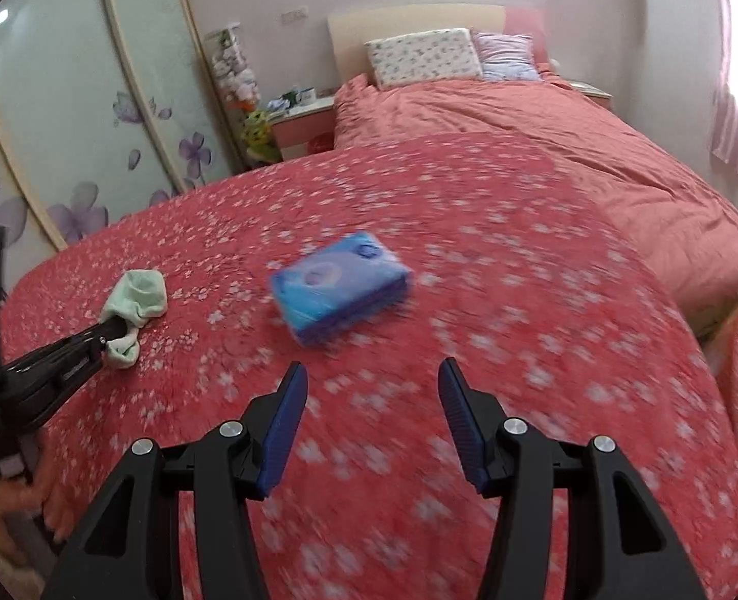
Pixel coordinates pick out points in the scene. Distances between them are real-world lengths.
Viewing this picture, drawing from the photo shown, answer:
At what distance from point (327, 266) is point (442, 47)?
1.954 m

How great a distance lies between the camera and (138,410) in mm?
154

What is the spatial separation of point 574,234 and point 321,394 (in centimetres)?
20.2

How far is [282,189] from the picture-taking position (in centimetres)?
30.3

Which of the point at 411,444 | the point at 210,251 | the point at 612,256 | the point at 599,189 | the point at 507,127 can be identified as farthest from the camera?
the point at 507,127

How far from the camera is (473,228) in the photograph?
0.212m

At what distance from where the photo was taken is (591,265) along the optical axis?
171mm

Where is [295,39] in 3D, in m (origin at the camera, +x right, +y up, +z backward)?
(-0.483, 1.650, -1.458)

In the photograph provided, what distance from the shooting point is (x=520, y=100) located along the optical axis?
1179 mm

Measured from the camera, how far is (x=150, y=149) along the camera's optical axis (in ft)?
3.617

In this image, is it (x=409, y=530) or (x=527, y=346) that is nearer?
(x=409, y=530)

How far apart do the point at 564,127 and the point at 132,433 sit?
4.707ft

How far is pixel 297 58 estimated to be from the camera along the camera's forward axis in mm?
1561

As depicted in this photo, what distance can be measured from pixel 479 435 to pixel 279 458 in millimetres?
56

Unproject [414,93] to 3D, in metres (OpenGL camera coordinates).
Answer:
(0.230, 1.060, -1.358)

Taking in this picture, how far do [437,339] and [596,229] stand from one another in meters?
0.160

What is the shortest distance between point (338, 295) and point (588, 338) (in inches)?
5.43

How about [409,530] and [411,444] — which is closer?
[409,530]

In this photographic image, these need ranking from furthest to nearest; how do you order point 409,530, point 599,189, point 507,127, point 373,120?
point 373,120, point 507,127, point 599,189, point 409,530

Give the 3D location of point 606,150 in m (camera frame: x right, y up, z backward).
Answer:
(0.838, 0.519, -0.780)

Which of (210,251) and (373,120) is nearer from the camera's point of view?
(210,251)

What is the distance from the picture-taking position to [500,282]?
0.176 m

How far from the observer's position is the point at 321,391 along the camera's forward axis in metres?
0.150
